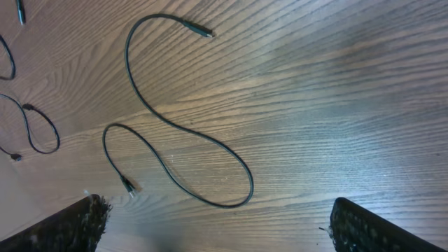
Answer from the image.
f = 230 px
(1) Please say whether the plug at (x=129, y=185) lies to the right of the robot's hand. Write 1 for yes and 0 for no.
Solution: 0
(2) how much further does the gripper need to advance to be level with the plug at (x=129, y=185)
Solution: Around 29.6 centimeters to go.
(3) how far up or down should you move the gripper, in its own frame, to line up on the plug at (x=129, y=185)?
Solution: Move 23.3 centimeters down.
